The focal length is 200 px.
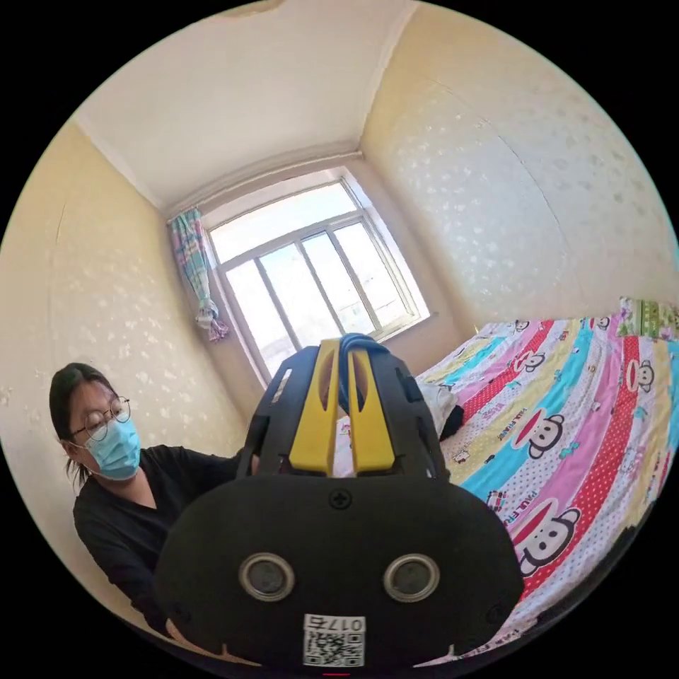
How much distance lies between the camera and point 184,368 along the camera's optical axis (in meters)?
1.24

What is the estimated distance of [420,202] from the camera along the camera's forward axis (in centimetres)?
159.2

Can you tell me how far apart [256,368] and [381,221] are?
2.08m

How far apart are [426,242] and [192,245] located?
2.43m

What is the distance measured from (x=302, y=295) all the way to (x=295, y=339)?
0.47 meters

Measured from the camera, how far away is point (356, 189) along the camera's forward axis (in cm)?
195.9

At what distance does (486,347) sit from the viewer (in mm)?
1260

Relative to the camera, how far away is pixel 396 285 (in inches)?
85.61

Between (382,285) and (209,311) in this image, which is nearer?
(209,311)

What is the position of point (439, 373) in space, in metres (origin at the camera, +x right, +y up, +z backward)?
(0.743, -0.186, -1.354)

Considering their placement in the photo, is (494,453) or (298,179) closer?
(494,453)

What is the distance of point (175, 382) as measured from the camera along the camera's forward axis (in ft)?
3.45

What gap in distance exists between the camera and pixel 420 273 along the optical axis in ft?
6.43

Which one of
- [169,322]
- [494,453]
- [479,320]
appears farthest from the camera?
[479,320]

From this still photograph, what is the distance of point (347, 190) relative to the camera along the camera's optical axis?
207.4cm

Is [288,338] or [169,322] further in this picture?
[288,338]

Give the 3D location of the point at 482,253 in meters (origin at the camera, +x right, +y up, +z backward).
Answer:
(1.220, 0.803, -1.312)

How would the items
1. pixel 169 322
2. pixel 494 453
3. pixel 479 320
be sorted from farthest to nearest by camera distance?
pixel 479 320, pixel 169 322, pixel 494 453

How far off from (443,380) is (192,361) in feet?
6.37

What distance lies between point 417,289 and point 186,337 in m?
2.30

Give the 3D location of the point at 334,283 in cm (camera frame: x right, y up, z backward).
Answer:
(-5.9, 70.6, -209.2)

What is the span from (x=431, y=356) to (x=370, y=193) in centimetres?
197.6

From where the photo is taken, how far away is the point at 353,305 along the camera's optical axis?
2119 mm
